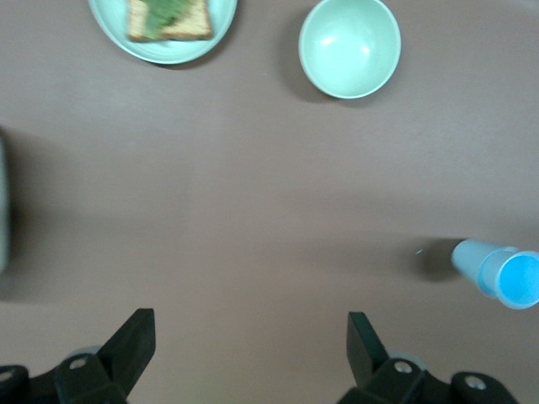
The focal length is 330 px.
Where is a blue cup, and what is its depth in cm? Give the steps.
Position in the image: (504, 273)
Endpoints: (491, 297), (501, 245)
Span in pixels = √((501 - 491)² + (297 - 245)²) = 53 px
Actual span ≈ 7.7 cm
Depth = focal length × actual span / span in pixels = 330 × 7.7 / 53 = 47.9 cm
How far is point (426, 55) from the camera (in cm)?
49.1
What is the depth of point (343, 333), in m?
0.572
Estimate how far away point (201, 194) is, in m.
0.516
